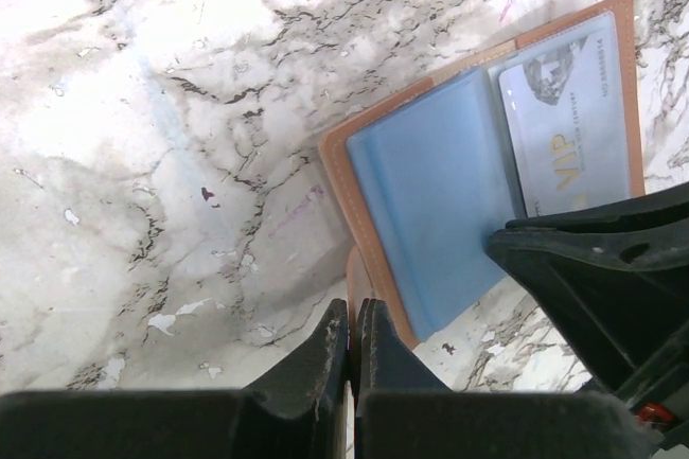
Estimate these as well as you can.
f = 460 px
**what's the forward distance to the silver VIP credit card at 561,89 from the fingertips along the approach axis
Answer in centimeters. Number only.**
9.8

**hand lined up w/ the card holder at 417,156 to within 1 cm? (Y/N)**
N

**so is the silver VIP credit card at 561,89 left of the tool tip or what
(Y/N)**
N

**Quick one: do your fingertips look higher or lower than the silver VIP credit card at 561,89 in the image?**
lower

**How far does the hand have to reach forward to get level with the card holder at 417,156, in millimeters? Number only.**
59

